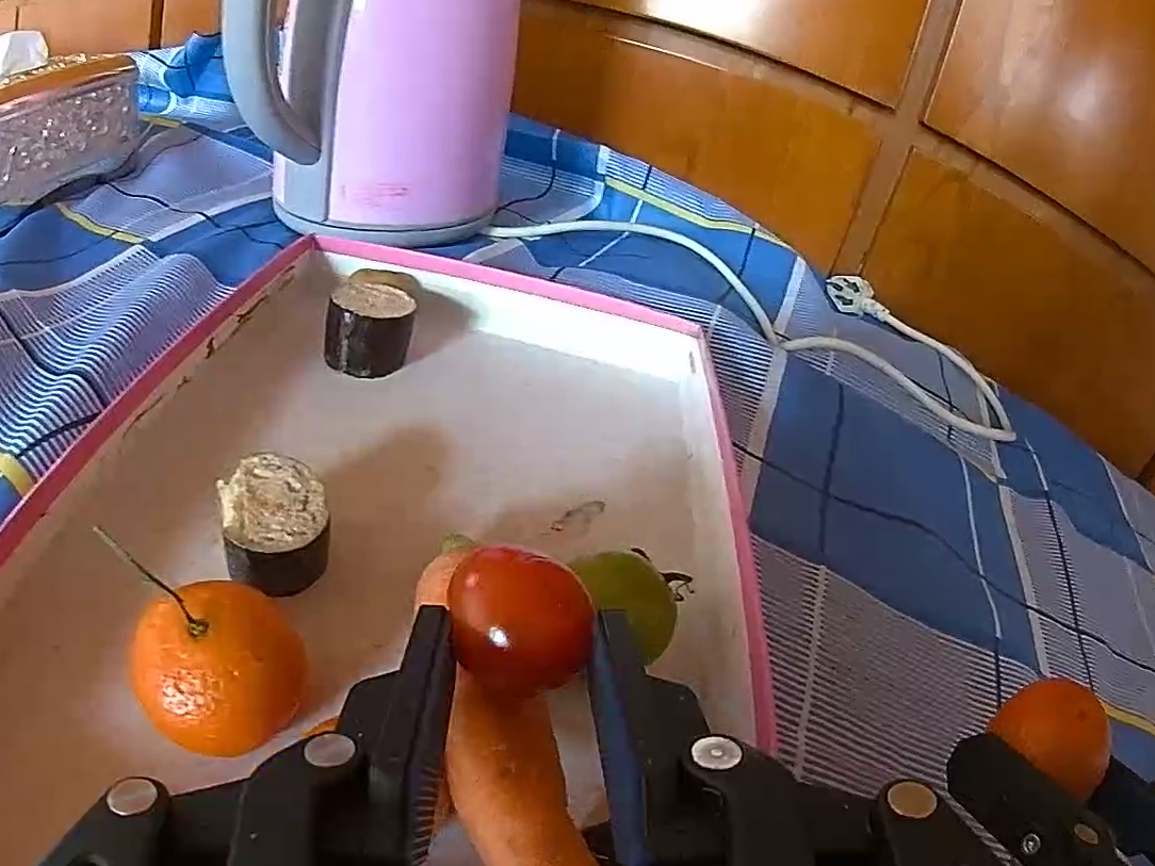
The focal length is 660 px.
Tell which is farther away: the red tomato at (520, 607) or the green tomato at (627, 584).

The green tomato.

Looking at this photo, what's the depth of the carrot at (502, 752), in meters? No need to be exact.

Approximately 0.11 meters.

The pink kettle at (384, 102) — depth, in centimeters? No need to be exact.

Approximately 30 centimeters.

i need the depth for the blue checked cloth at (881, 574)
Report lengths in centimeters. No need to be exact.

Approximately 23 centimeters.

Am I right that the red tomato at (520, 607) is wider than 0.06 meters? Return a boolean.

False

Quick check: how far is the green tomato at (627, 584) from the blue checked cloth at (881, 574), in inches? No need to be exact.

Approximately 6 inches.

